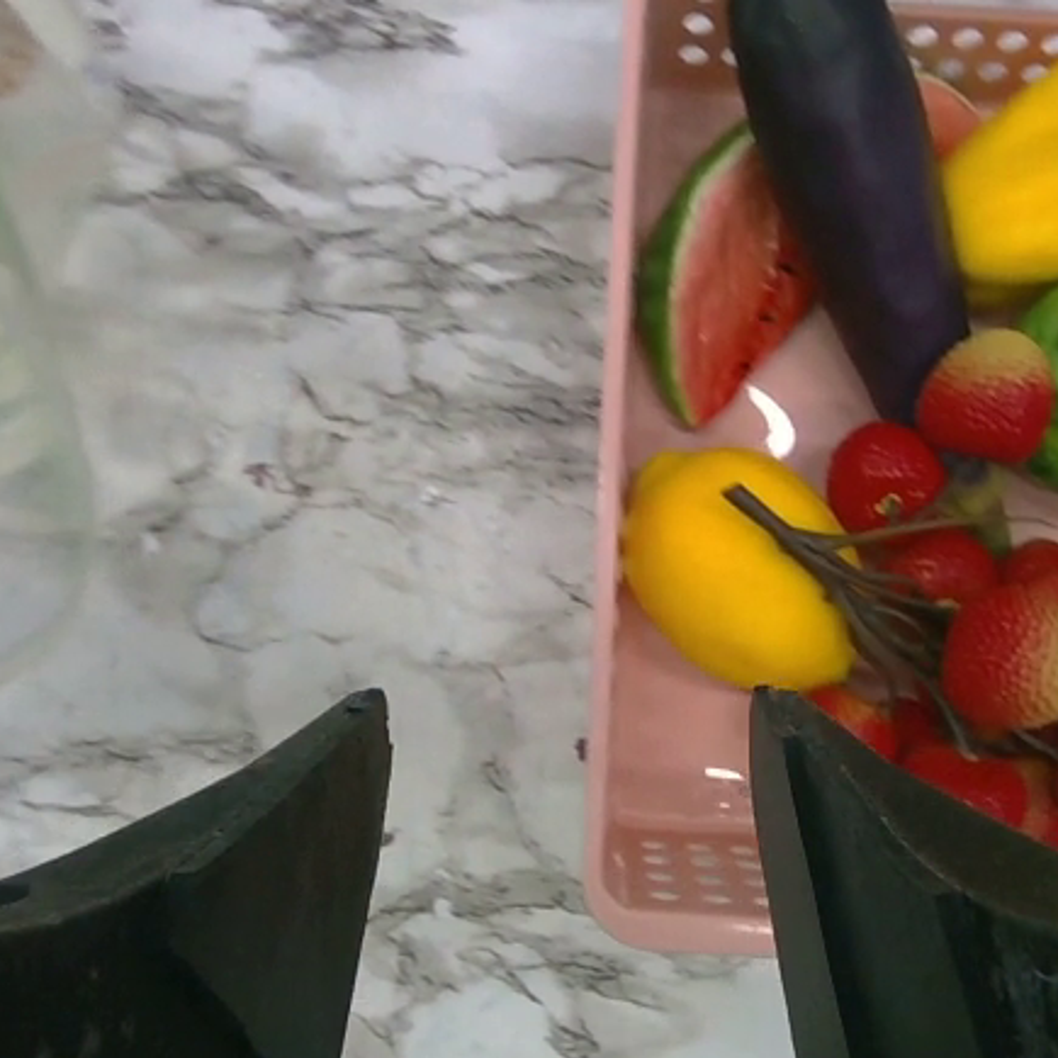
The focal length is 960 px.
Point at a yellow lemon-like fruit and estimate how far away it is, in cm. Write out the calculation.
Location: (713, 582)
Edges: (738, 451), (738, 687)
Apparent size = 687 - 451 = 236 px
Real size: about 7.2 cm
Depth = focal length * real size / apparent size = 960 * 7.2 / 236 = 29.3 cm
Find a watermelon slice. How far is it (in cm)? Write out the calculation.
Location: (726, 280)
Edges: (657, 225), (786, 336)
Apparent size = sqrt((786 - 657)^2 + (336 - 225)^2) = 170 px
Real size: about 5.9 cm
Depth = focal length * real size / apparent size = 960 * 5.9 / 170 = 33.3 cm
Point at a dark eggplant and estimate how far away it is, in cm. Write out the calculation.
Location: (837, 120)
Edges: (788, 221), (938, 177)
Apparent size = sqrt((938 - 788)^2 + (221 - 177)^2) = 156 px
Real size: about 4.5 cm
Depth = focal length * real size / apparent size = 960 * 4.5 / 156 = 27.7 cm
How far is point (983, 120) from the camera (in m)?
0.34
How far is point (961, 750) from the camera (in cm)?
27.8
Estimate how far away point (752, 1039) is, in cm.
33.8
